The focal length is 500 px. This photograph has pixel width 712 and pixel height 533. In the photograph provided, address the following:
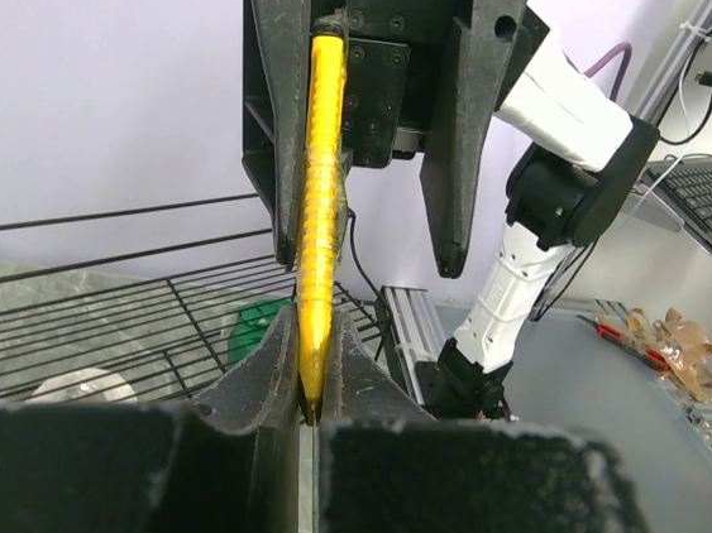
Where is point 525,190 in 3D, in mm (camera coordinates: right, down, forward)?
(169, -76, 498)

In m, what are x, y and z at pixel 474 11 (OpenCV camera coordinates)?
(0.036, -0.078, 0.150)

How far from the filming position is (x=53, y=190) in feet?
2.411

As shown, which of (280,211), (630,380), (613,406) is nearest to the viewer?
(280,211)

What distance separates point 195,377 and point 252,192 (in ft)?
1.034

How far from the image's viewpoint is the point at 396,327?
2.826 ft

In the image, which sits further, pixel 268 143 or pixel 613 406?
pixel 613 406

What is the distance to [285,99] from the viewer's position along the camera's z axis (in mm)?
140

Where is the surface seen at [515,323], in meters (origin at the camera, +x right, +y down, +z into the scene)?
(0.188, 0.068, 0.590)

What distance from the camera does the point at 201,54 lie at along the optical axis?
0.654 metres

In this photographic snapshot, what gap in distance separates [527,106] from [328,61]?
0.257 meters

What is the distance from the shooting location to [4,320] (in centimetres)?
65.7

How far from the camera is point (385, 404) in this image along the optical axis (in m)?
0.079

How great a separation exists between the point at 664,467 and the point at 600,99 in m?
0.636

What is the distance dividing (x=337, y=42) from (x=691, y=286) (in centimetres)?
126.1

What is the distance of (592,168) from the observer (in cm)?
43.9

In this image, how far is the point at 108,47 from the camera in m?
0.631

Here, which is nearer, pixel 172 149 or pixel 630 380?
pixel 172 149

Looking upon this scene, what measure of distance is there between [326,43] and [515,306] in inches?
18.85

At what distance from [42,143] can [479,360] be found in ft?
2.220

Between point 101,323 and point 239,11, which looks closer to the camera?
point 239,11

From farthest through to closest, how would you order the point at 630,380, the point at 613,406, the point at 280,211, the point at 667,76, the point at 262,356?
1. the point at 630,380
2. the point at 613,406
3. the point at 667,76
4. the point at 280,211
5. the point at 262,356

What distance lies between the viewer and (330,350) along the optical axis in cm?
11.0
